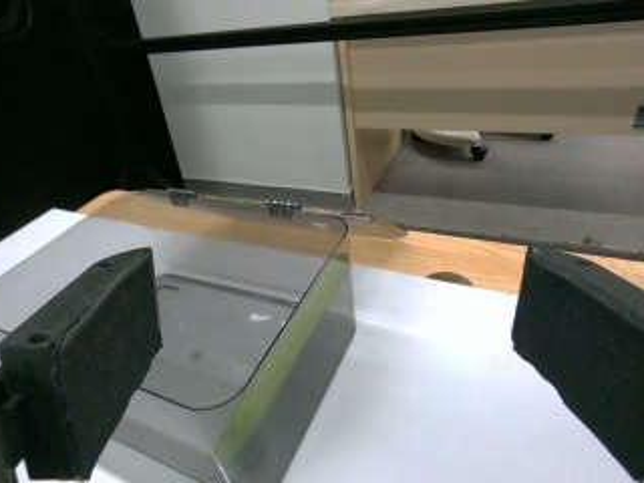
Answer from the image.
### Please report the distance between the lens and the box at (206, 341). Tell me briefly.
The estimated depth of the box at (206, 341) from the camera is 1.2 feet.

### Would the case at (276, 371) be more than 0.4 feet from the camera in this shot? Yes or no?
Yes

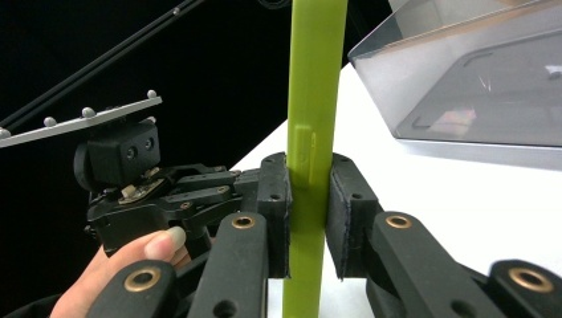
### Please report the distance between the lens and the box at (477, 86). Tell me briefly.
The estimated depth of the box at (477, 86) from the camera is 0.6 feet.

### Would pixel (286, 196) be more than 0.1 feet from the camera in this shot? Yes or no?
Yes

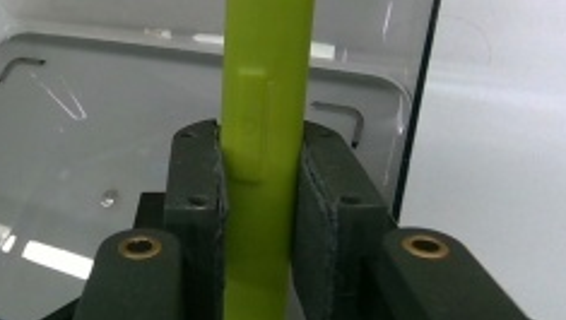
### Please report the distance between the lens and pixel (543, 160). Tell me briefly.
The estimated depth of pixel (543, 160) from the camera is 0.7 feet.

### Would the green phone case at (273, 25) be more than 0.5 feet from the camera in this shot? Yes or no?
No

